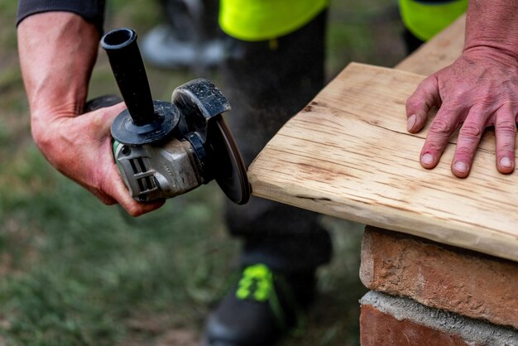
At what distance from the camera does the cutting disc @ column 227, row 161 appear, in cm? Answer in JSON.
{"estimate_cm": 127.4}

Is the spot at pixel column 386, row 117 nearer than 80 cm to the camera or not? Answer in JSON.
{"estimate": false}

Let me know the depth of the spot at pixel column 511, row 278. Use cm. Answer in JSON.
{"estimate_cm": 122.4}

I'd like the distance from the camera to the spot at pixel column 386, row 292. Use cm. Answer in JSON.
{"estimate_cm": 132.3}

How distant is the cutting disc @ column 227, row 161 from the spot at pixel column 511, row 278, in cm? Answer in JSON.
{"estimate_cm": 38.0}

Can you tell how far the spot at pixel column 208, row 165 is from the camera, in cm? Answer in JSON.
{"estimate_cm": 128.5}

